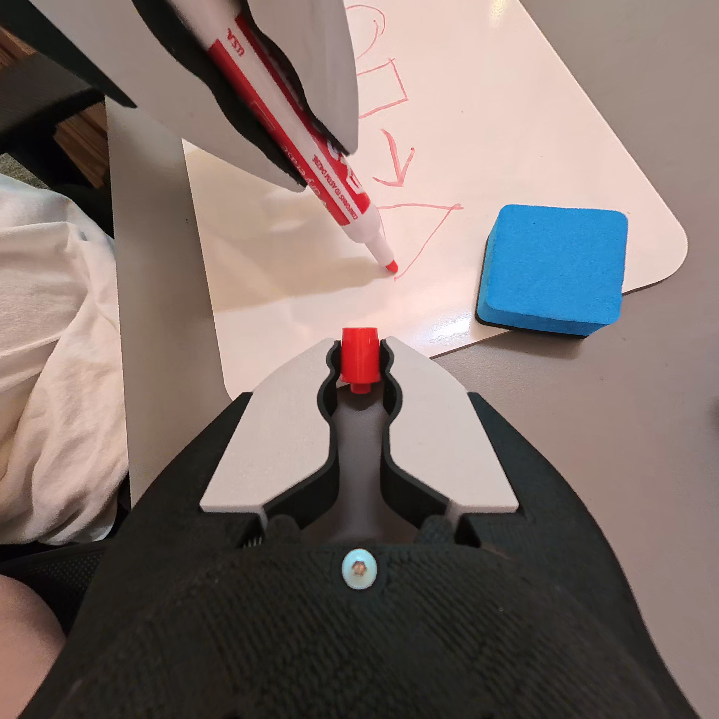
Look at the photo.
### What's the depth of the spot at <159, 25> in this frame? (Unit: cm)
8.1 cm

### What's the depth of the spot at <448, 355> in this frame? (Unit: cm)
14.5 cm

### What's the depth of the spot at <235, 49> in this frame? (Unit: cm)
8.4 cm

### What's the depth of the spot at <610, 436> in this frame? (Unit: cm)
12.5 cm

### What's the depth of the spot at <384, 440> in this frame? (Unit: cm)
7.9 cm

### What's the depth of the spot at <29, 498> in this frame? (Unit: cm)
25.7 cm

